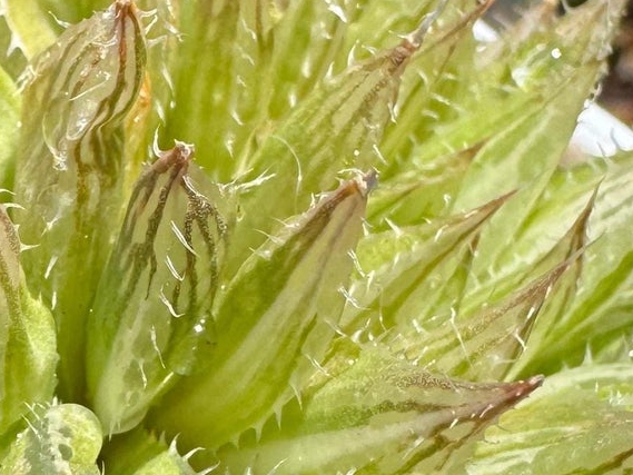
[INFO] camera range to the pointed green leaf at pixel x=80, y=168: 12 cm
